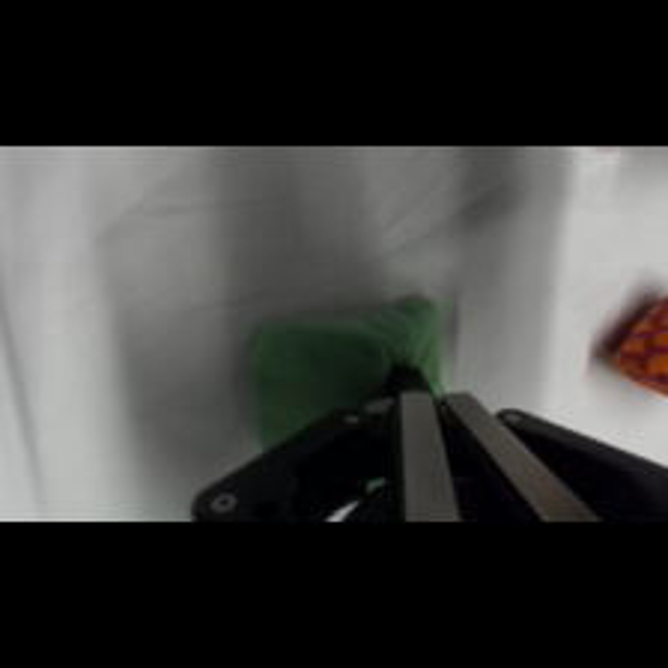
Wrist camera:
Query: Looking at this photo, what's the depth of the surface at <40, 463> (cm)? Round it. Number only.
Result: 17
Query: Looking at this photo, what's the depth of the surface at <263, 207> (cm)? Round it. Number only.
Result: 17
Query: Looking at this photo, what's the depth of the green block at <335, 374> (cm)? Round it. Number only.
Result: 15
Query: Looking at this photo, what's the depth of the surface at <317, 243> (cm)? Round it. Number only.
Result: 17
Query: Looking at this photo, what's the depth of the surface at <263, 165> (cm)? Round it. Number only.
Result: 16
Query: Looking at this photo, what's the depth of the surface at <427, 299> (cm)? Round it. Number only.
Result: 19
